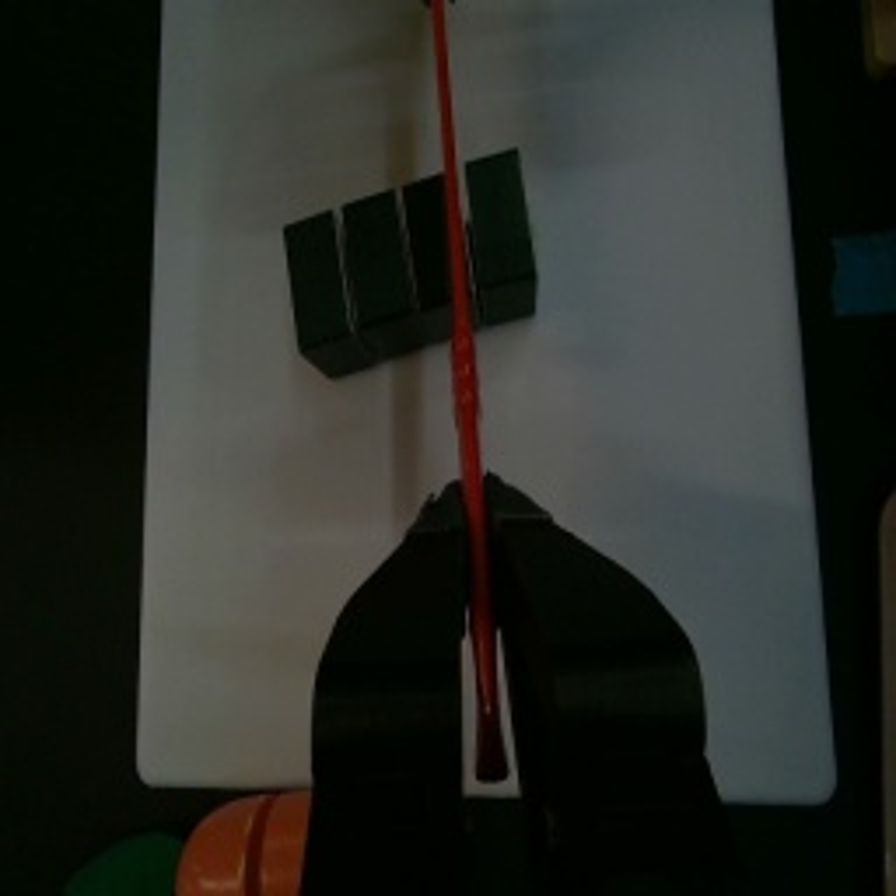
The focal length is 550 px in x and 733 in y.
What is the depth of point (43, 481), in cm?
25.4
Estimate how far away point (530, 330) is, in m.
0.228
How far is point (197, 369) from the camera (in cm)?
24.8
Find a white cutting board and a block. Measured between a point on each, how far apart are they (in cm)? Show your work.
White cutting board: at (652, 400), depth ≈ 21.8 cm
Block: at (323, 334), depth ≈ 20.4 cm
Difference across the image ≈ 12.9 cm
Depth difference = 21.8 − 20.4 = 1.4 cm
Distance = √(difference across the image² + depth difference²) = √(12.9² + 1.4²) = 13.0 cm
